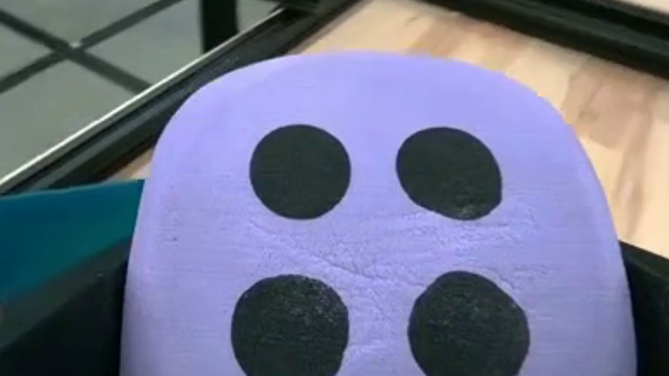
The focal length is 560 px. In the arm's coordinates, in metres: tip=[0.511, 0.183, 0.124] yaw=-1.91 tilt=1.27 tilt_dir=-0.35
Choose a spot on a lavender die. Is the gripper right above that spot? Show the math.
Lavender die: pixel (368, 263)
Going straight down, the gripper lands at: (372, 261)
Gap right in the image ≈ -0.004 m
Gap up in the image ≈ -0.018 m
Image right, in the arm's axes = (cos(yaw), sin(yaw)) = (cos(-1.91), sin(-1.91)) = (-0.333, -0.943)
Image up, in the arm's axes = (-sin(yaw), cos(yaw)) = (0.943, -0.333)
Move = gap right × image right + gap up × image up = -0.004 × (-0.333, -0.943) + (-0.018) × (0.943, -0.333) = (-0.016, 0.010) m
Goal = tip + move = (0.511, 0.183) + (-0.016, 0.010) = (0.495, 0.193) m
Length of the move = √((-0.016)² + 0.010²) = 0.019 m
Lined up (within 0.02 m)? 0.019 < 0.02, so yes
